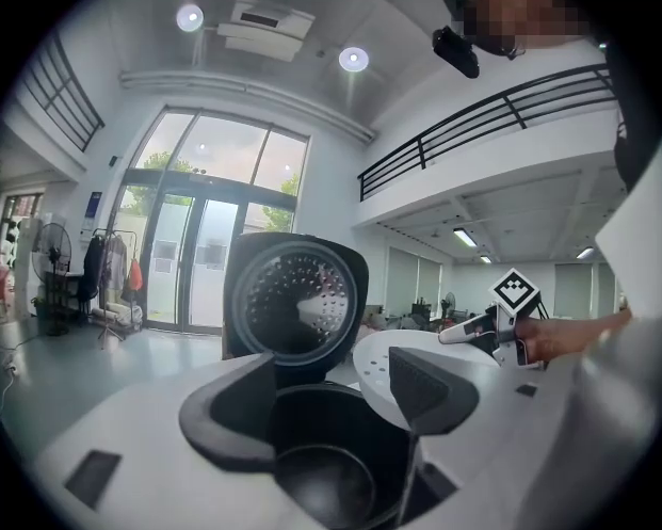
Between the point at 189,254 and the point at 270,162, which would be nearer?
the point at 189,254

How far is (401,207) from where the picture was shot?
7.466ft

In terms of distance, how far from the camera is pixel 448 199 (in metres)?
2.128

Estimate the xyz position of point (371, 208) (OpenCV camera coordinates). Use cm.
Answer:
(75.1, -105.5, 286.5)

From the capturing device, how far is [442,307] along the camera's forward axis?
4617mm

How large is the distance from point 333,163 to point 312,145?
611mm

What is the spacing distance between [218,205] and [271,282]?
10.095 ft

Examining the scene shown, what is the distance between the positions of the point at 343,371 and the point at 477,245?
12.477 ft

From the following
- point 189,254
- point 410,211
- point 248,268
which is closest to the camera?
point 248,268

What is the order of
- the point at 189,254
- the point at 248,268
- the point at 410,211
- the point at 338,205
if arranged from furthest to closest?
the point at 338,205, the point at 410,211, the point at 189,254, the point at 248,268

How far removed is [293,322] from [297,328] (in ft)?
0.051

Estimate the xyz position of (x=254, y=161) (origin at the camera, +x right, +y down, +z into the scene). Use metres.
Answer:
(-1.515, -2.063, 2.721)

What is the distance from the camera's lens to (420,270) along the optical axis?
15.424 feet

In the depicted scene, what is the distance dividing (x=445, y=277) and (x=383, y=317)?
3828 millimetres

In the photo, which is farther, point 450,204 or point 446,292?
point 446,292

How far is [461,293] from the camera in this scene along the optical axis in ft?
15.721

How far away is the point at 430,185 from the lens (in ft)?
6.001

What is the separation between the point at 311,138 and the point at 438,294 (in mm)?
6297

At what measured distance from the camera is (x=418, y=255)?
4538 millimetres

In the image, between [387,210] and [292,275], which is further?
[387,210]

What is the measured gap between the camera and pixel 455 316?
452.2cm

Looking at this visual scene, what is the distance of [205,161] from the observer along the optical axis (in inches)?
89.19

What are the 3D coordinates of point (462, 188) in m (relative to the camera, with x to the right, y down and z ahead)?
(1.538, -0.919, 1.489)
